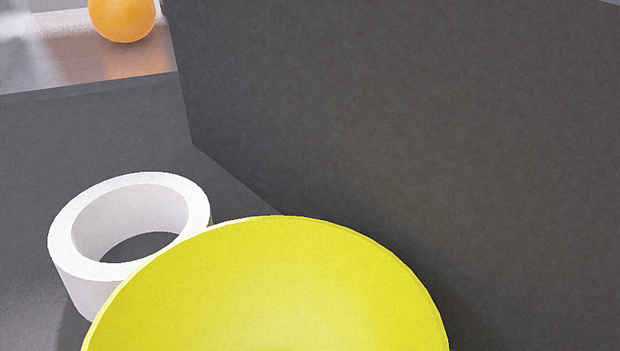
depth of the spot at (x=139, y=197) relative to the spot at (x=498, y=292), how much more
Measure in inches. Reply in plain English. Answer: The spot at (x=139, y=197) is farther from the camera than the spot at (x=498, y=292) by 4.6in.
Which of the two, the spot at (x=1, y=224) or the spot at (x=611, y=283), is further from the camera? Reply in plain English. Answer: In this photo, of the spot at (x=1, y=224) and the spot at (x=611, y=283), the more distant one is the spot at (x=1, y=224).
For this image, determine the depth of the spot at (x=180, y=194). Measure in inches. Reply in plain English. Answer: Along the camera's viewing axis, the spot at (x=180, y=194) is 14.4in out.
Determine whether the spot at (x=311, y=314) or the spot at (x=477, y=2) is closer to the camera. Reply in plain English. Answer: Between the spot at (x=311, y=314) and the spot at (x=477, y=2), the one closer to the camera is the spot at (x=477, y=2).
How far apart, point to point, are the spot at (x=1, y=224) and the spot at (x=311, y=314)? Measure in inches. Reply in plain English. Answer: In the real scene, the spot at (x=1, y=224) and the spot at (x=311, y=314) are separated by 10.5in, point to point.
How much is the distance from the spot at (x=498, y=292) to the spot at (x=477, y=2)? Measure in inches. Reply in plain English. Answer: Measured point to point, the spot at (x=498, y=292) and the spot at (x=477, y=2) are 5.7in apart.
